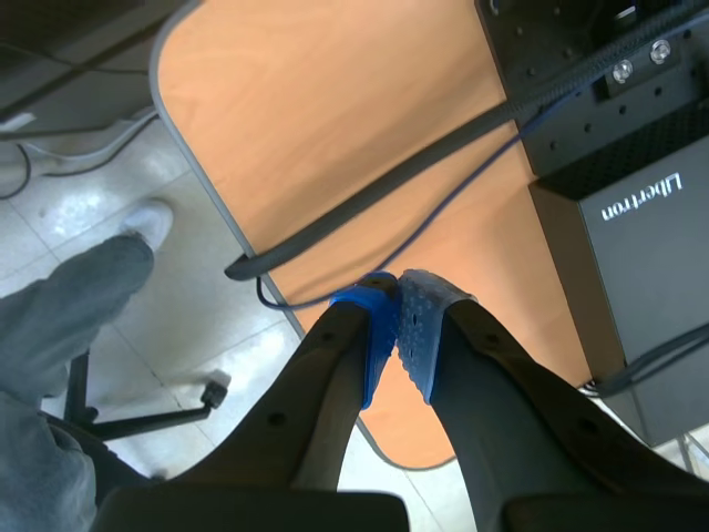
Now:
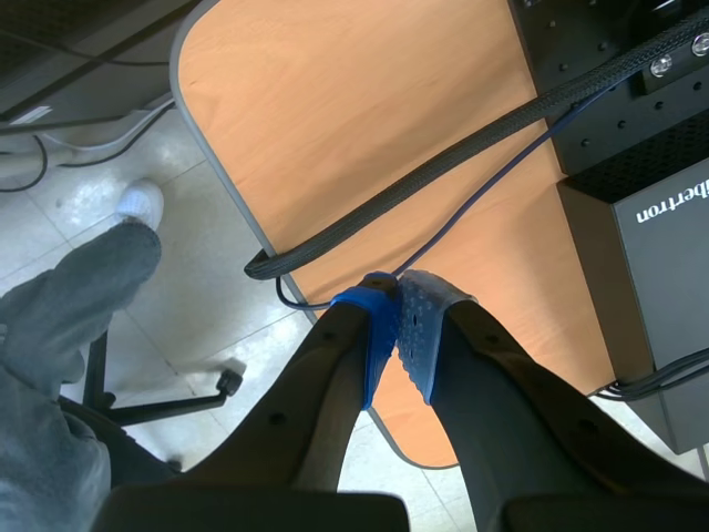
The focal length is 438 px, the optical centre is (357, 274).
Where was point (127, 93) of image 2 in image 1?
[113, 103]
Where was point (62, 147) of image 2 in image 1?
[46, 157]
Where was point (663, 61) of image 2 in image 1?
[624, 67]
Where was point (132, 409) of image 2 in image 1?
[115, 423]
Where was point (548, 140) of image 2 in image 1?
[519, 142]
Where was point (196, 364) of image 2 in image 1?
[182, 375]
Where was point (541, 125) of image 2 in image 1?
[511, 128]
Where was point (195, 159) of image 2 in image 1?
[181, 168]
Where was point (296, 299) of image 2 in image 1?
[276, 300]
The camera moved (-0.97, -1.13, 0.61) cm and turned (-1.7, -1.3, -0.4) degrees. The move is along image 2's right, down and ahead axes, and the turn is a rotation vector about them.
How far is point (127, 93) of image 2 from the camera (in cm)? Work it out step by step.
In image 1: (113, 103)
Lens distortion: small
Without the rotation = (113, 103) rotated by (1.7, 1.3, 0.4) degrees = (124, 88)
Shift in y = 88 - 93 = -5 px, too small to triangulate
Depth by eye ≈ 73.5 cm
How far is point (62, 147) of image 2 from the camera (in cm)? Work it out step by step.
In image 1: (46, 157)
Lens distortion: small
Without the rotation = (46, 157) rotated by (1.7, 1.3, 0.4) degrees = (59, 143)
Shift in y = 143 - 147 = -4 px, too small to triangulate
Depth by eye ≈ 95.5 cm
